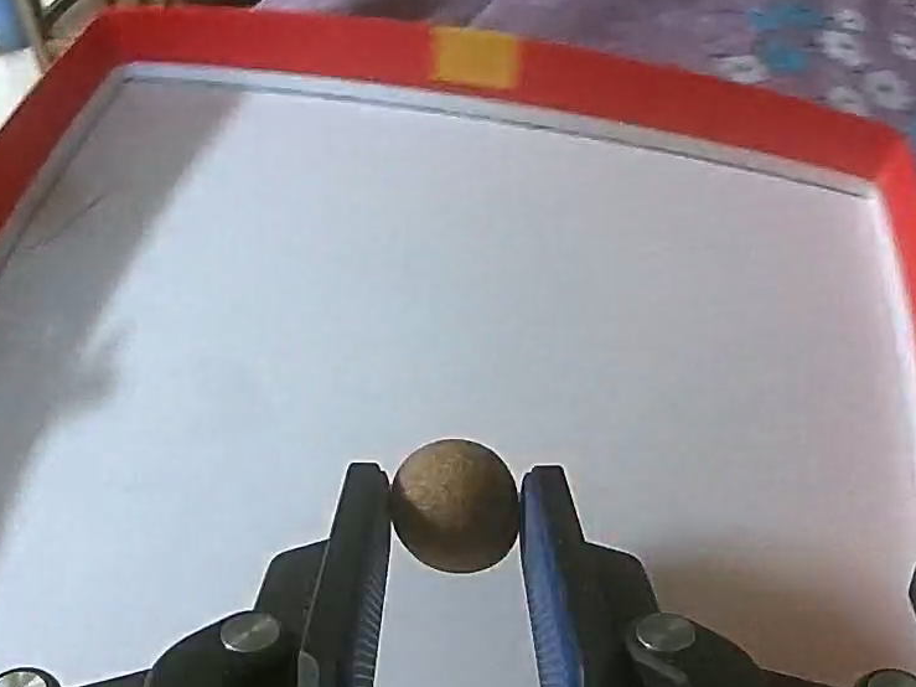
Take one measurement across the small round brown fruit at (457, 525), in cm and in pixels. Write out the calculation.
Physical span ≈ 2.2 cm
Endpoints: (445, 440), (464, 575)
Span in the image = √((464 - 445)² + (575 - 440)²) = 136 px
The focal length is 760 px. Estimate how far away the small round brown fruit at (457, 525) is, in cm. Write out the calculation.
Depth = focal length × physical span / span in the image = 760 × 2.2 / 136 = 12.3 cm
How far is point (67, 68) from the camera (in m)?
0.207
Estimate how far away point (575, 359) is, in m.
0.181
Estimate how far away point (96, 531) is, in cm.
14.6
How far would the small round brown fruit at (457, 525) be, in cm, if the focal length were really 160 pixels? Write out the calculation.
Depth = focal length × physical span / span in the image = 160 × 2.2 / 136 = 2.6 cm
